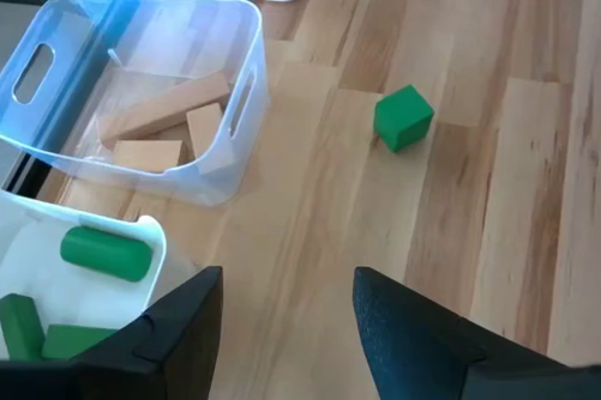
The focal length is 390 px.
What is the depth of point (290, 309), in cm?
27.0
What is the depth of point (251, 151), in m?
0.321
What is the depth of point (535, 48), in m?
0.305
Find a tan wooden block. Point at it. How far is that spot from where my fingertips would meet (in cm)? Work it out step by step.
Where the fingertips would meet: at (295, 287), depth ≈ 11.0 cm
Tan wooden block: at (154, 114), depth ≈ 33.5 cm
Ahead = object depth − fingertip depth = 33.5 − 11.0 = 22.5 cm
Right of the fingertips ≈ -10.1 cm
Down from the fingertips ≈ -11.0 cm
Straight-line distance = √(ahead² + right² + down²) = √(22.5² + (-10.1)² + (-11.0)²) = 27.0 cm
